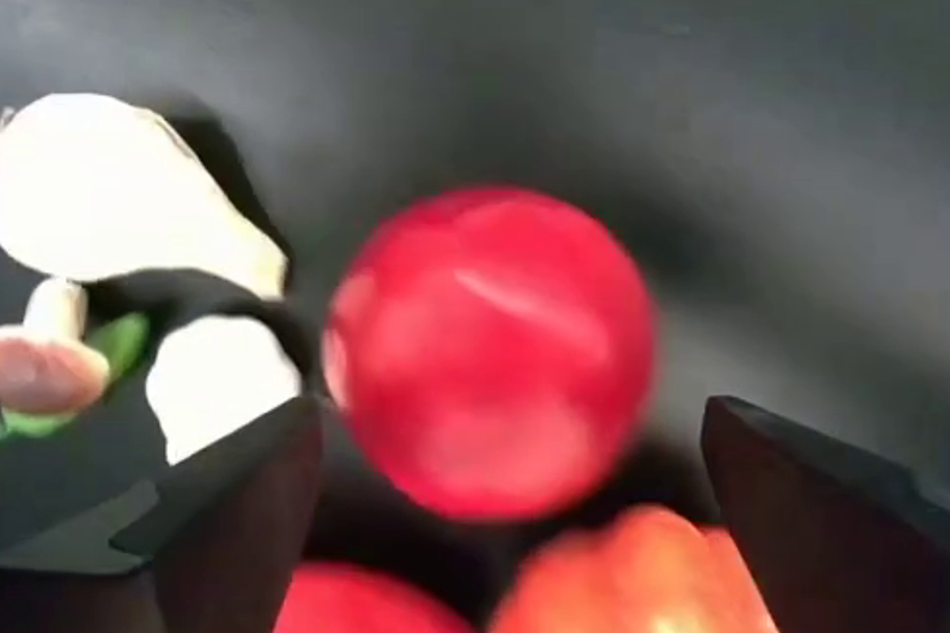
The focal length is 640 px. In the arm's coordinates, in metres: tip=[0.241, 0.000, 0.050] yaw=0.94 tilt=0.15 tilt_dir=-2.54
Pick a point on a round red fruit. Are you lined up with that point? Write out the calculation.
Round red fruit: pixel (491, 357)
Going straight down, the gripper lands at: (527, 432)
Offset right in the picture ≈ -0.006 m
Offset up in the picture ≈ 0.014 m
Picture right, in the arm's axes = (cos(yaw), sin(yaw)) = (cos(0.94), sin(0.94)) = (0.590, 0.808)
Picture up, in the arm's axes = (-sin(yaw), cos(yaw)) = (-0.808, 0.590)
Move = offset right × picture right + offset up × picture up = -0.006 × (0.590, 0.808) + 0.014 × (-0.808, 0.590) = (-0.015, 0.003) m
New position = tip + move = (0.241, 0.000) + (-0.015, 0.003) = (0.226, 0.003) m
Length of the move = √((-0.015)² + 0.003²) = 0.015 m
Lined up (within 0.02 m)? 0.015 < 0.02, so yes
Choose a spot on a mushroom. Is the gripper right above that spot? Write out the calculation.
Mushroom: pixel (34, 367)
Going straight down, the gripper lands at: (527, 432)
Offset right in the picture ≈ -0.115 m
Offset up in the picture ≈ -0.004 m
Picture right, in the arm's axes = (cos(yaw), sin(yaw)) = (cos(0.94), sin(0.94)) = (0.590, 0.808)
Picture up, in the arm's axes = (-sin(yaw), cos(yaw)) = (-0.808, 0.590)
Move = offset right × picture right + offset up × picture up = -0.115 × (0.590, 0.808) + (-0.004) × (-0.808, 0.590) = (-0.065, -0.095) m
New position = tip + move = (0.241, 0.000) + (-0.065, -0.095) = (0.176, -0.095) m
Length of the move = √((-0.065)² + (-0.095)²) = 0.115 m
Lined up (within 0.02 m)? 0.115 ≥ 0.02, so no
